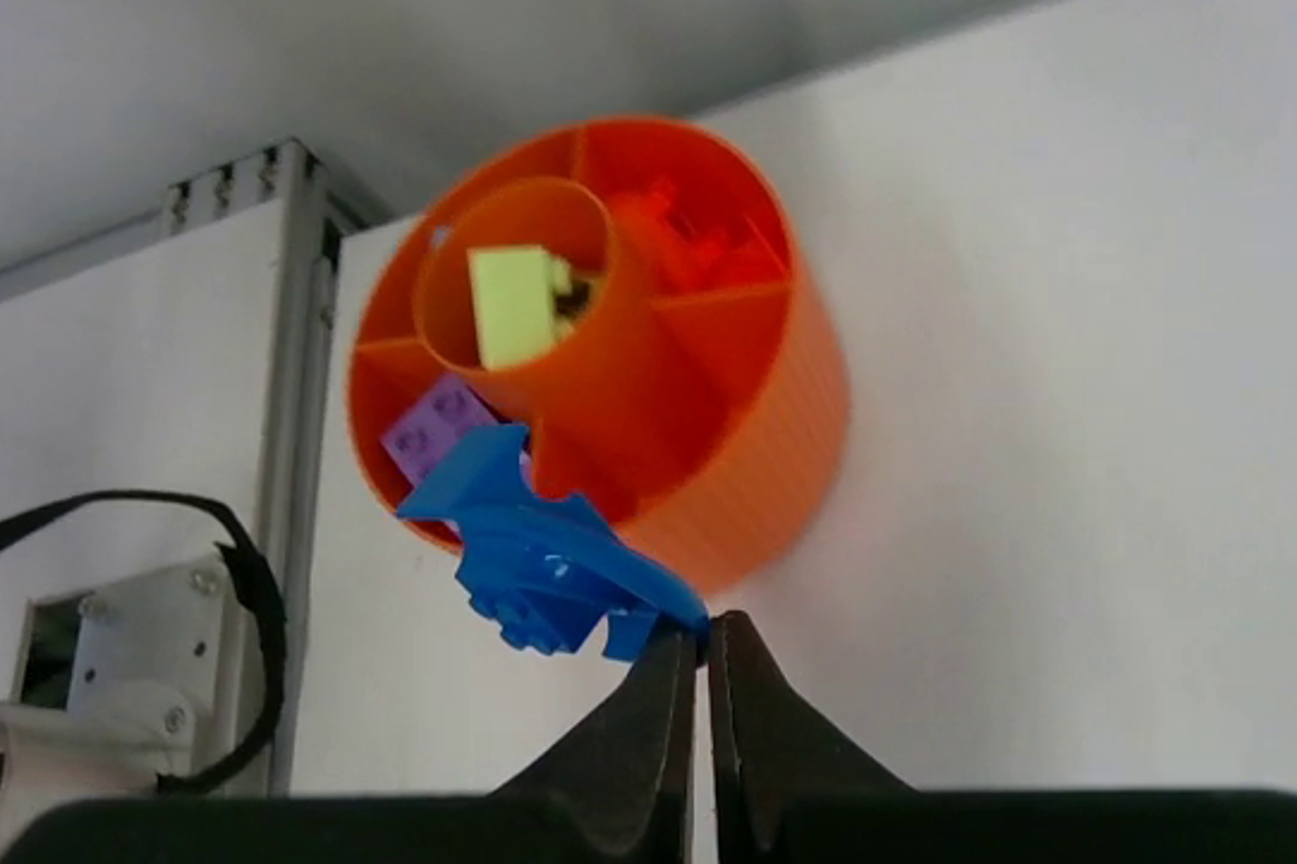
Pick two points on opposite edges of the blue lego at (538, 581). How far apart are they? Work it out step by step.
Real size: about 2.1 cm
Opposite edges: (501, 620), (602, 518)
Apparent size = sqrt((602 - 501)^2 + (620 - 518)^2) = 144 px
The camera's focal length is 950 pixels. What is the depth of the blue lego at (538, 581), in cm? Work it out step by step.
Distance from the camera = focal length * real size / apparent size = 950 * 2.1 / 144 = 13.9 cm
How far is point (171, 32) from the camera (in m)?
0.45
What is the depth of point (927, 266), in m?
0.35
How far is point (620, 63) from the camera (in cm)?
49.1
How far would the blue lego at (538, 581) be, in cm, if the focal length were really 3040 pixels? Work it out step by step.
Distance from the camera = focal length * real size / apparent size = 3040 * 2.1 / 144 = 44.3 cm
